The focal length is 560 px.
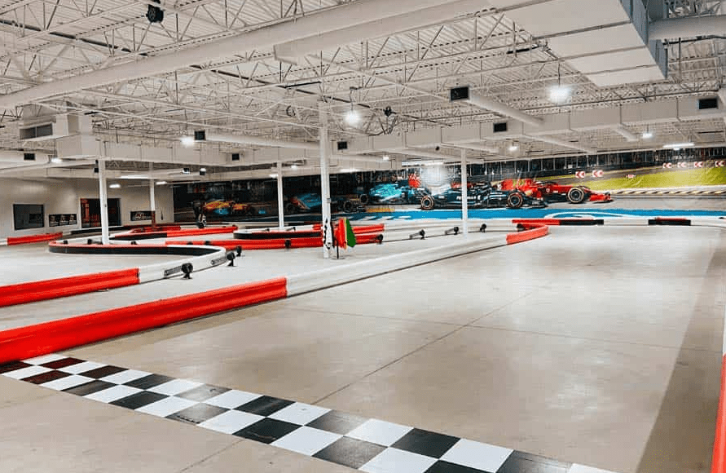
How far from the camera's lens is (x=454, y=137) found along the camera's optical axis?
16.2m

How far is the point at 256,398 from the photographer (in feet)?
12.2

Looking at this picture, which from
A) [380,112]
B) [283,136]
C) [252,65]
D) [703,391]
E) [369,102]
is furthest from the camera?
[283,136]

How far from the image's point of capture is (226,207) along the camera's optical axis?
36.2m

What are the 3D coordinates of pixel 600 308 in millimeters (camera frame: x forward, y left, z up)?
(6473, -2730, -830)

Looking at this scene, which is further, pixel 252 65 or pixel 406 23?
pixel 252 65

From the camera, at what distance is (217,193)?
3672 centimetres

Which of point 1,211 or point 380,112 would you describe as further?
point 1,211

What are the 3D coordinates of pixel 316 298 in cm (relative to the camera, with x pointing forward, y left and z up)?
(765, 63, -85)

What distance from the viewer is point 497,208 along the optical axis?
28.2m

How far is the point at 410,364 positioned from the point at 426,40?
6.74 metres

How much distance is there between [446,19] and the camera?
5.93 m

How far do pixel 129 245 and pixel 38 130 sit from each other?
4152 mm

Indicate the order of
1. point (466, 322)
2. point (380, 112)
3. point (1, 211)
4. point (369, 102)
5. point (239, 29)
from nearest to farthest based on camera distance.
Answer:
point (466, 322) < point (239, 29) < point (369, 102) < point (380, 112) < point (1, 211)

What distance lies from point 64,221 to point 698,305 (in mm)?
31736

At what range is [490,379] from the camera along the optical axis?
3975 millimetres

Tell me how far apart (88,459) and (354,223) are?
26.8 m

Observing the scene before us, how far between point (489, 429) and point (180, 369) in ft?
8.36

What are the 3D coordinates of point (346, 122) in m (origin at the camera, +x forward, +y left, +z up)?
(17.50, 0.51, 3.54)

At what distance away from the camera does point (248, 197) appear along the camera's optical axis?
35.7m

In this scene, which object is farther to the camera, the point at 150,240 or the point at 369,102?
the point at 150,240

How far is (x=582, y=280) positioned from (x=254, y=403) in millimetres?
6618

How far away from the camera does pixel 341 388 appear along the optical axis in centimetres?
388
